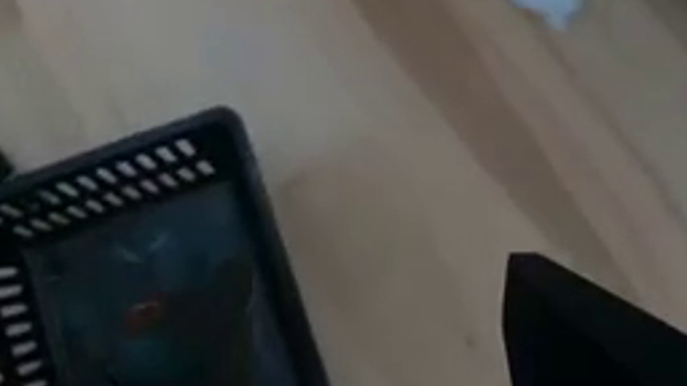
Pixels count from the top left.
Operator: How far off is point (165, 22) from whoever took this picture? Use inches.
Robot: Estimated at 12.9 inches.
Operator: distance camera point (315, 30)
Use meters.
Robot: It's roughly 0.324 meters from the lens.
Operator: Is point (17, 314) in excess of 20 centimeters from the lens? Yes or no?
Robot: Yes
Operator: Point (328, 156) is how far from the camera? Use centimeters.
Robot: Its depth is about 32.1 centimeters.
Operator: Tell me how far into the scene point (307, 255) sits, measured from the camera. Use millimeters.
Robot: 319 millimeters, roughly.
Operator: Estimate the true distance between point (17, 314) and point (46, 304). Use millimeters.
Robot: Approximately 15 millimeters.
